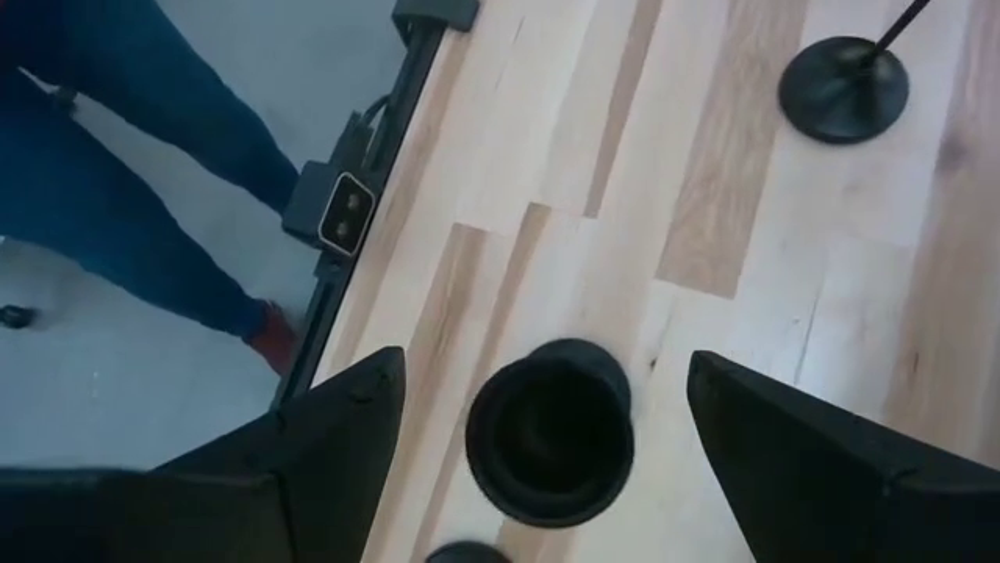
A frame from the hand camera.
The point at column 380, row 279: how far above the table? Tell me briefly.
It's 0.0cm up.
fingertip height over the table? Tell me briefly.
I'd estimate 19.8cm.
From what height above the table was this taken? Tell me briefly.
The camera is at 30.9cm.
